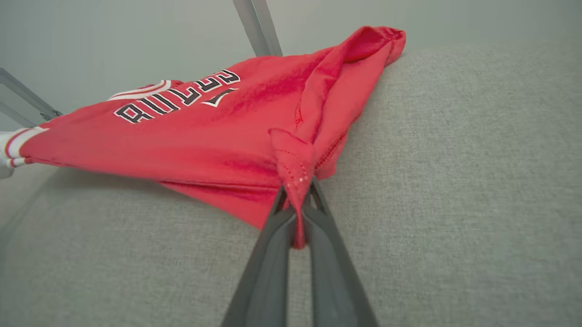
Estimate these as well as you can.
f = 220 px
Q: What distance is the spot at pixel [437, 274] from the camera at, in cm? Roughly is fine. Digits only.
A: 12
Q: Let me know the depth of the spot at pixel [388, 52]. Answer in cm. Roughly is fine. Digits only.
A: 24
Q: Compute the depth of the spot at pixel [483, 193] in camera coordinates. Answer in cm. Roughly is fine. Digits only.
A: 14
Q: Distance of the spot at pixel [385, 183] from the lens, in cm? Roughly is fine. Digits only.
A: 16
